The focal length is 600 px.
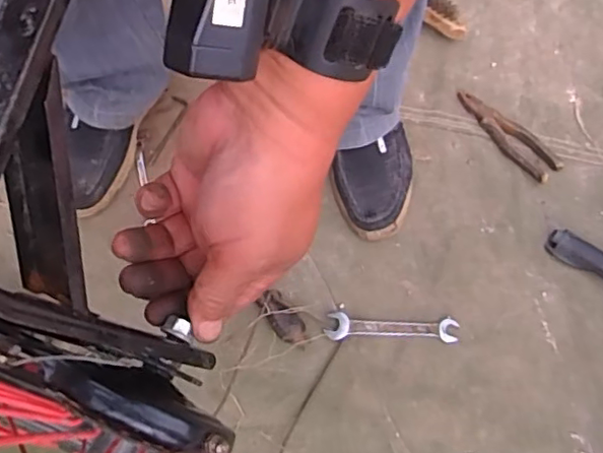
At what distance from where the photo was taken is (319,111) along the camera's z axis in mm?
263

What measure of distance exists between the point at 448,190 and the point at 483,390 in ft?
0.828

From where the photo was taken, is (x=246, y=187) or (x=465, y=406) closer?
(x=246, y=187)

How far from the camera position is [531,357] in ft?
2.276

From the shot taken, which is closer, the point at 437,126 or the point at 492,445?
the point at 492,445

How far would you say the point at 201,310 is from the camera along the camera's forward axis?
299 mm

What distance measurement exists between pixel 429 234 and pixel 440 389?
0.625 ft

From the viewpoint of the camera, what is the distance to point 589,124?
2.662 feet

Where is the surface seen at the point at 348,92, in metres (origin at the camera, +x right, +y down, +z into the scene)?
(0.021, -0.058, 0.263)

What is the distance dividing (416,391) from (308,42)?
529mm

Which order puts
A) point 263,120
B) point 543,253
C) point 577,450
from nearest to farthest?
point 263,120
point 577,450
point 543,253

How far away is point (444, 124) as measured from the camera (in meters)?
0.815

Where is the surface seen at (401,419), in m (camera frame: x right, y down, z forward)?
(0.112, 0.217, 0.674)

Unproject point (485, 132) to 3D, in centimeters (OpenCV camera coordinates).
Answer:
(24.7, -12.6, 80.6)

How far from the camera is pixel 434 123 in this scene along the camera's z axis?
820 mm

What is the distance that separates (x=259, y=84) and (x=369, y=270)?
20.12 inches

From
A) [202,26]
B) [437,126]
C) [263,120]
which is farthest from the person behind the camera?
[437,126]

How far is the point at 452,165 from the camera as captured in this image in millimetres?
793

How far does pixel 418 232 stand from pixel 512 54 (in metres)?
0.312

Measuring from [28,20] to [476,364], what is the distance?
0.618 m

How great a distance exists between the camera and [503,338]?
70.3 cm

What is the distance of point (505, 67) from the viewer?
0.849 m

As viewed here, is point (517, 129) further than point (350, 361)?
Yes
